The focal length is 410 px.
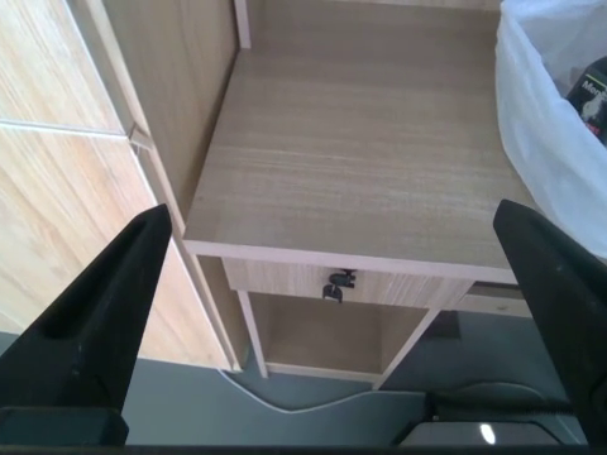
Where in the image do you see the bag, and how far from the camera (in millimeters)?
(572, 164), 392 millimeters

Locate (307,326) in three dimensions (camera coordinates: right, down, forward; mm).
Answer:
(11, 233, 974)

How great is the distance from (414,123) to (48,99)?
1.294 ft

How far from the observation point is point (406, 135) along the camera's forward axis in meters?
0.510

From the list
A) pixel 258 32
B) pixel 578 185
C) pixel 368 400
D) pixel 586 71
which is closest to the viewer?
pixel 578 185

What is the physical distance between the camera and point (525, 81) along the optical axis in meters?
0.431

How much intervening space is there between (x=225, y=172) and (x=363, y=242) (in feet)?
0.562

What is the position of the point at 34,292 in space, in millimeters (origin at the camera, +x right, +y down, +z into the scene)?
(-460, 112, 696)

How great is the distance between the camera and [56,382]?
0.231 feet

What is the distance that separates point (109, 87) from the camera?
0.307 meters

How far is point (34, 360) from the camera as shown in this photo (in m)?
0.074

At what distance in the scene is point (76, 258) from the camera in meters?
0.548

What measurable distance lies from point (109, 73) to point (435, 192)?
33.6 cm

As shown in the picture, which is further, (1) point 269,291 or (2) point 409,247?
(1) point 269,291

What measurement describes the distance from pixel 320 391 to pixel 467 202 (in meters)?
0.721

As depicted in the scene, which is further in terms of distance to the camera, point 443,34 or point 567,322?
point 443,34

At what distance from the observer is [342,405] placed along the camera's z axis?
1001 millimetres

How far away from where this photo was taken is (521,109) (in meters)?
0.445
